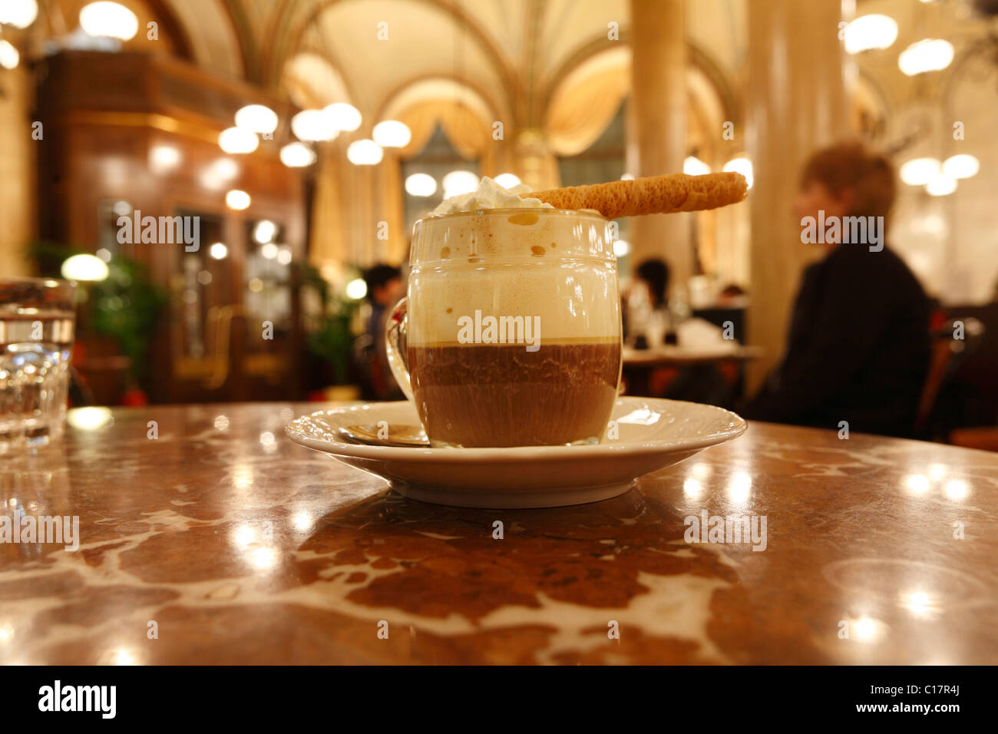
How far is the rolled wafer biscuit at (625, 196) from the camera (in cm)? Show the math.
Edges: (528, 196), (742, 176)
Physical size parallel to the image plane: about 18.6 cm
Size in pixels = sqrt((742 - 528)^2 + (196 - 176)^2) = 215 px
Focal length: about 740 px
Distance = focal length * physical size / size in pixels = 740 * 18.6 / 215 = 64.0 cm
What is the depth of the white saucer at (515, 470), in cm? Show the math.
Edges: (287, 436), (744, 430)
Physical size parallel to the image plane: about 33.5 cm
Size in pixels = sqrt((744 - 287)^2 + (436 - 430)^2) = 457 px
Distance = focal length * physical size / size in pixels = 740 * 33.5 / 457 = 54.2 cm
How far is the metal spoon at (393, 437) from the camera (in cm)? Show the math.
Edges: (339, 434), (426, 437)
Physical size parallel to the image plane: about 8.9 cm
Size in pixels = sqrt((426 - 339)^2 + (437 - 434)^2) = 87 px
Distance = focal length * physical size / size in pixels = 740 * 8.9 / 87 = 75.7 cm
